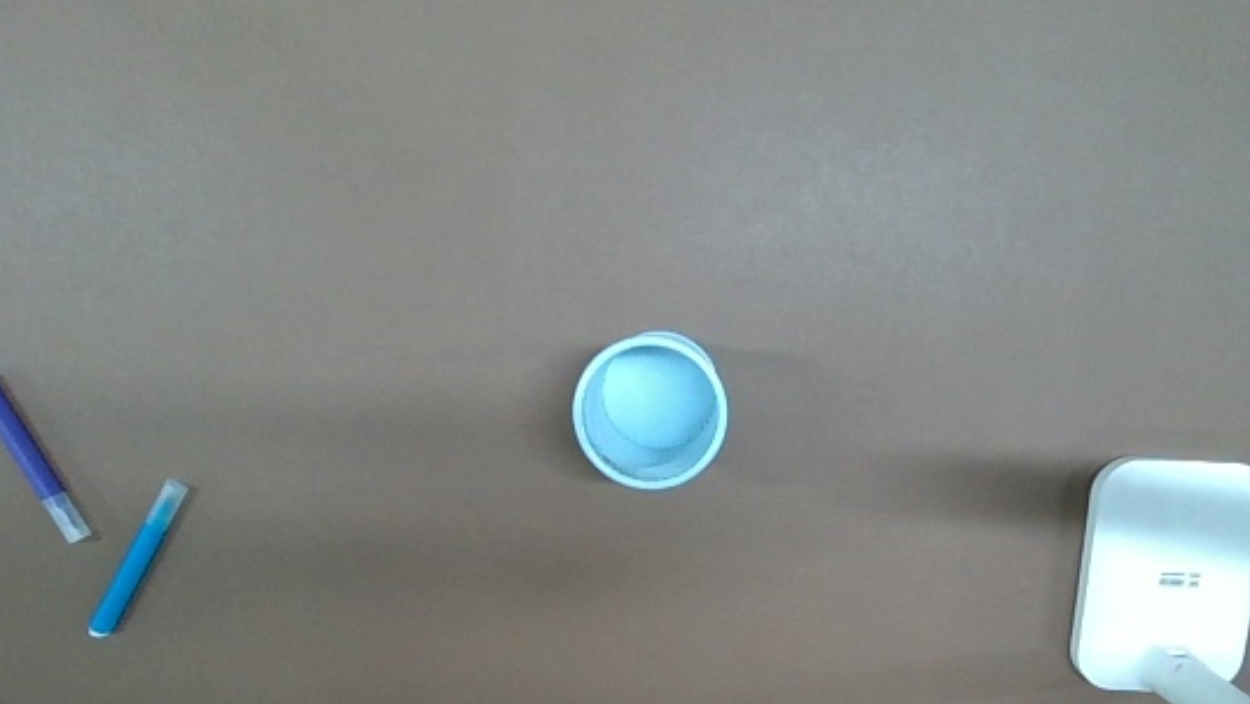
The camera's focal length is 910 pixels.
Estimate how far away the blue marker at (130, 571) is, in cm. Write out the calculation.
Real span ~ 13.2 cm
Opposite edges: (96, 637), (179, 482)
Span in the image = sqrt((179 - 96)**2 + (637 - 482)**2) = 176 px
Distance = focal length * real span / span in the image = 910 * 13.2 / 176 = 68.2 cm
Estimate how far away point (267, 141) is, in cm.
58.9
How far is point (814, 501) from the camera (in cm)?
63.3
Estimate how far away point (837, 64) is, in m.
0.573
